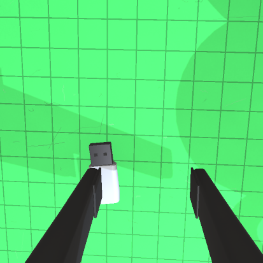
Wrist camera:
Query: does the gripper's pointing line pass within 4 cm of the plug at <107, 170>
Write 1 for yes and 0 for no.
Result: 1
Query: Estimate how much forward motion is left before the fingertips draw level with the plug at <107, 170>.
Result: Approx. 0.6 cm.
